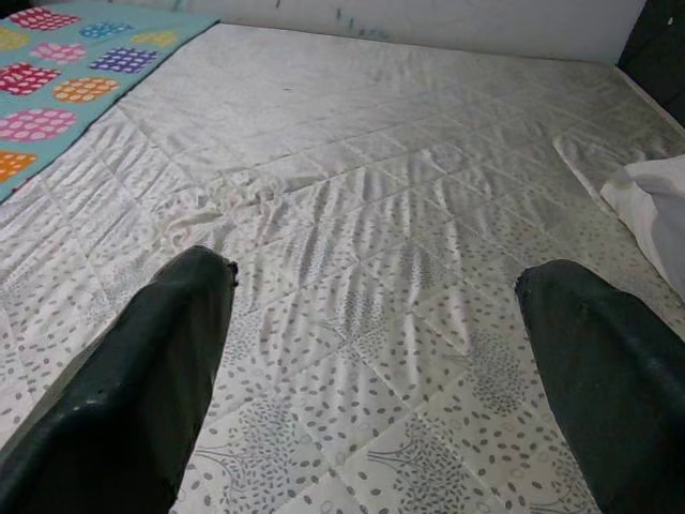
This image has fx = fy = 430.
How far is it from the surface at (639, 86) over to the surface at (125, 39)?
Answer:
The vector from the surface at (639, 86) to the surface at (125, 39) has a length of 137.2 cm.
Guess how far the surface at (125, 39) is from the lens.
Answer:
The camera is separated from the surface at (125, 39) by 115.3 cm.
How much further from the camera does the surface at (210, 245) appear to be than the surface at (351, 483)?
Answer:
Taking the surface at (351, 483) as the reference, the surface at (210, 245) is farther away by 21.6 cm.
